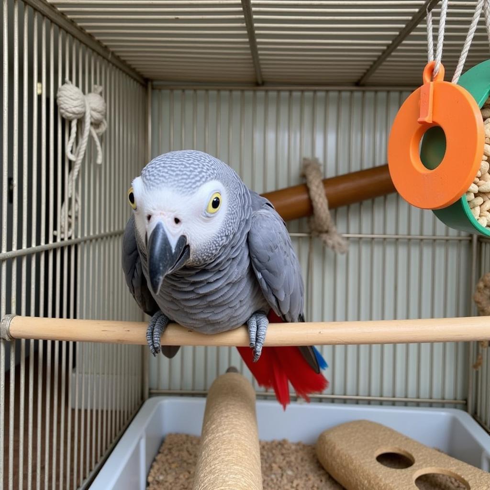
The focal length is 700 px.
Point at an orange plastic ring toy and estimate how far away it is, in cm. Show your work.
Position in the image: (457, 136)
Edges: (426, 208), (442, 67)
Apparent span = √((442 − 426)² + (208 − 67)²) = 142 px
Real span ≈ 12.5 cm
Distance = focal length × real span / apparent span = 700 × 12.5 / 142 = 61.6 cm
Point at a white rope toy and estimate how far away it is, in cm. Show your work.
Position in the image: (92, 127)
Edges: (68, 237), (94, 85)
Apparent span = √((94 − 68)² + (237 − 85)²) = 154 px
Real span ≈ 18.2 cm
Distance = focal length × real span / apparent span = 700 × 18.2 / 154 = 82.7 cm
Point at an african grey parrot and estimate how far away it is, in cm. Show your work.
Position in the image: (217, 264)
Edges: (146, 166), (306, 397)
Apparent span = √((306 − 146)² + (397 − 166)²) = 281 px
Real span ≈ 27.2 cm
Distance = focal length × real span / apparent span = 700 × 27.2 / 281 = 67.8 cm
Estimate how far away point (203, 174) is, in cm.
59.1
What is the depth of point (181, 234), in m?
0.580
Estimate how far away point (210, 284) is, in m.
0.670
